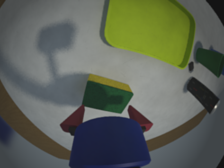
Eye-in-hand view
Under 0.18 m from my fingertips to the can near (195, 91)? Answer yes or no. no
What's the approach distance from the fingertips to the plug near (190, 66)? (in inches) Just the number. 2.3
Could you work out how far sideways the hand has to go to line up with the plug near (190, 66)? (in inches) right by 9.7
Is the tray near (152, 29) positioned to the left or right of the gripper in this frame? right
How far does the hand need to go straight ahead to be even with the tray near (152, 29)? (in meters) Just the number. 0.060
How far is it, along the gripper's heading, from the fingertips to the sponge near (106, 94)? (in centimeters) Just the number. 2.7
